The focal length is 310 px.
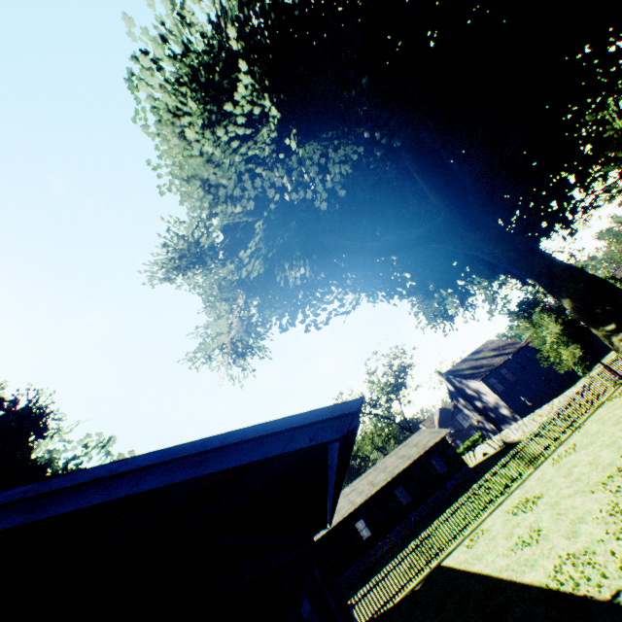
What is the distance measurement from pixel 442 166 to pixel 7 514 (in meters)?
18.8

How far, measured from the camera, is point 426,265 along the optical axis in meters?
26.2

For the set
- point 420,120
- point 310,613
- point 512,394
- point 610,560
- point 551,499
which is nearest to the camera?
point 310,613

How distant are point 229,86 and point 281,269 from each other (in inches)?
338

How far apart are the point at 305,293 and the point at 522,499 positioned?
16.5 m

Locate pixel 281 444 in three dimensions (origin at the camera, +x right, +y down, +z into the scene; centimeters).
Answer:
(-21, 93, 215)

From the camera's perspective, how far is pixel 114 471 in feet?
6.62

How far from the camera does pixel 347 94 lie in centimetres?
1600

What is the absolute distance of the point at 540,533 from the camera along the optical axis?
10859 mm

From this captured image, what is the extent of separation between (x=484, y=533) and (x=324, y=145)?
1894cm

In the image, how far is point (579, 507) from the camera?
1043 cm

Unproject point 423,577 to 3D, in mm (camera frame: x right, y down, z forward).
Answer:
(5679, 13497, 15734)

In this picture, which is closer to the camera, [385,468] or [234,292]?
[234,292]

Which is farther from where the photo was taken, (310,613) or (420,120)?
(420,120)

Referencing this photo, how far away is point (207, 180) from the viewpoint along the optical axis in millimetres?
21250

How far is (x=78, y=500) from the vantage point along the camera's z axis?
2008 millimetres

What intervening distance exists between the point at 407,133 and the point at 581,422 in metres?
20.7

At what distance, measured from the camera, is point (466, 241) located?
65.8 feet

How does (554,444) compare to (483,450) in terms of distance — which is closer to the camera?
(554,444)

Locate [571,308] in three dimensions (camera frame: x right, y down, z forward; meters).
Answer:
(14.57, -0.14, 17.36)

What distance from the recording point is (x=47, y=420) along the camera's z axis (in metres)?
15.7

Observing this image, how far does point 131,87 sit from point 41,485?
17684 mm

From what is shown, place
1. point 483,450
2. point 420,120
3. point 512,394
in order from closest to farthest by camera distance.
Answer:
point 420,120, point 483,450, point 512,394
